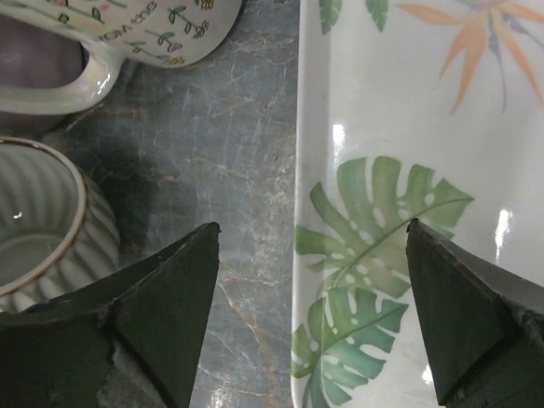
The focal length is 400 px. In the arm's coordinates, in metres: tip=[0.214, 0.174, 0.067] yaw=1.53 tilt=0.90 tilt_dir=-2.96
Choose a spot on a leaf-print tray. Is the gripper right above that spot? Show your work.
Leaf-print tray: at (495, 76)
Where the gripper would land: (343, 216)
Error right in the picture ~ 0.069 m
Error up in the picture ~ 0.064 m
Picture right, in the arm's axes = (cos(yaw), sin(yaw)) = (cos(1.53), sin(1.53)) = (0.041, 0.999)
Picture up, in the arm's axes = (-sin(yaw), cos(yaw)) = (-0.999, 0.041)
Move = error right * picture right + error up * picture up = 0.069 * (0.041, 0.999) + 0.064 * (-0.999, 0.041) = (-0.061, 0.072) m
Goal = tip + move = (0.214, 0.174) + (-0.061, 0.072) = (0.153, 0.246) m
Distance to move = sqrt((-0.061)**2 + 0.072**2) = 0.094 m
Lined up (within 0.02 m)? 0.094 >= 0.02, so no
